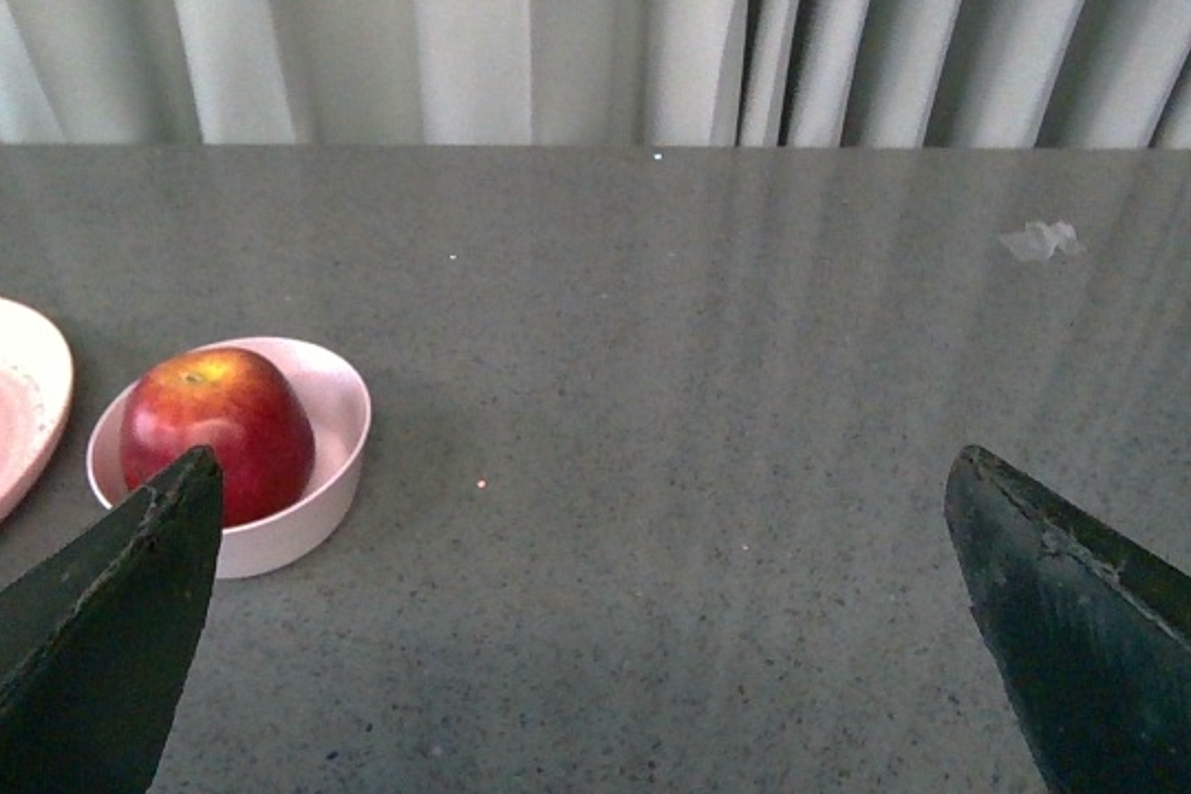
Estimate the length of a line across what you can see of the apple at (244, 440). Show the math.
Physical span ≈ 8.2 cm
Endpoints: (128, 396), (311, 466)
Span in the image = √((311 − 128)² + (466 − 396)²) = 196 px
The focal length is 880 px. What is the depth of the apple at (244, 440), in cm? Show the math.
Depth = focal length × physical span ÷ span in the image = 880 × 8.2 ÷ 196 = 36.8 cm
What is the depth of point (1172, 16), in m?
0.63
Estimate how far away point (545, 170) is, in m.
0.69
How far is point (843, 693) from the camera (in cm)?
32.3
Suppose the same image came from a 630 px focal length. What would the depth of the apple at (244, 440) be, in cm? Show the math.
Depth = focal length × physical span ÷ span in the image = 630 × 8.2 ÷ 196 = 26.4 cm
